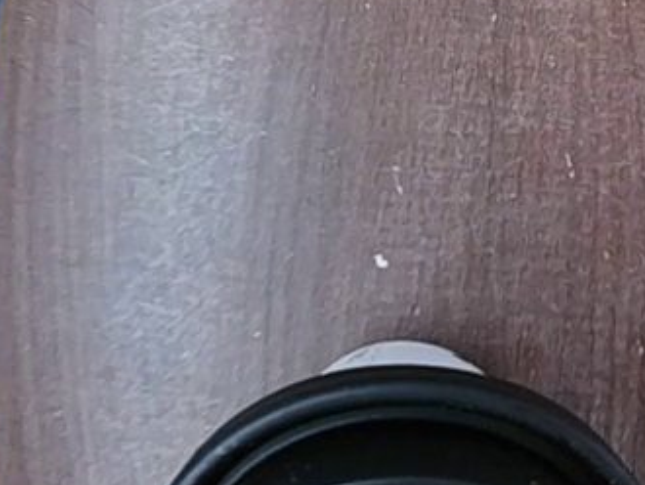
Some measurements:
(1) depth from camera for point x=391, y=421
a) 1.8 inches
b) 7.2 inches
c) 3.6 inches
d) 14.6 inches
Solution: c
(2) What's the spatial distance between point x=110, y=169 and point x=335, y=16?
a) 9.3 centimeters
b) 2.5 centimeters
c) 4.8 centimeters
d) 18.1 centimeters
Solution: a
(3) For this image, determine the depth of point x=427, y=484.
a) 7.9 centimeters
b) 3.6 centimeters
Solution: a
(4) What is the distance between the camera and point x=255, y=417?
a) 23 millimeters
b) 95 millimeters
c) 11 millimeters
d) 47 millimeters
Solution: b
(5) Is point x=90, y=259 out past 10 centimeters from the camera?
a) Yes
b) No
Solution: a
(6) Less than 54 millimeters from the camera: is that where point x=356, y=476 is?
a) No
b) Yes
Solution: a
